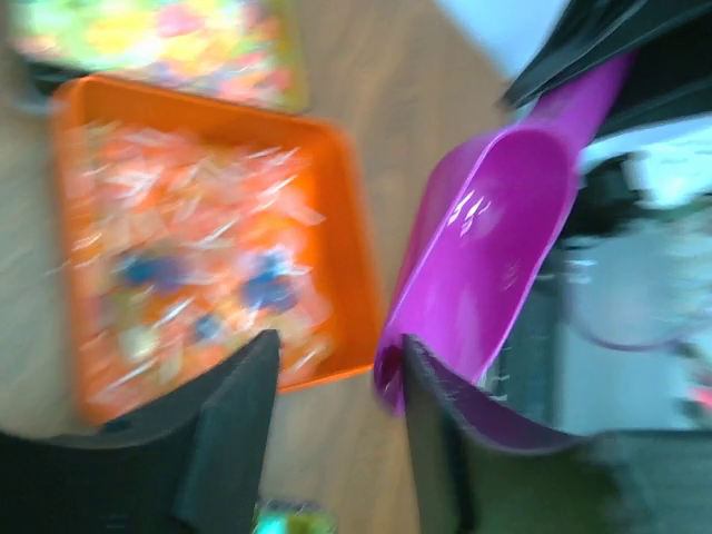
(1) How far away does pixel 617,387 sit from the point where this was shot? Roughly is fine.
Solution: I'd estimate 641 mm.
(2) Could you estimate how far pixel 188,288 is from the camera? Roughly is fine.
Solution: Roughly 278 mm from the viewpoint.
(3) What's the z-distance of pixel 59,187 from the camera? Roughly is fine.
Solution: Approximately 254 mm.
(4) Judging by depth only, is pixel 256,399 nearer to the viewer than pixel 638,240? (yes/no)
Solution: yes
(5) What distance separates pixel 214,169 from the camera? Roughly is fine.
Solution: The camera is 311 mm from pixel 214,169.
(6) Please tell me the depth of pixel 695,259 as seen from the camera. Roughly is fine.
Solution: I'd estimate 952 mm.
(7) Estimate how far pixel 617,387 lies from pixel 638,240 in the physical scene. Roughly is fine.
Solution: They're about 352 mm apart.
(8) Judging from the image, how far is pixel 59,187 from pixel 695,259? Roughly is fine.
Solution: Estimated: 1155 mm.
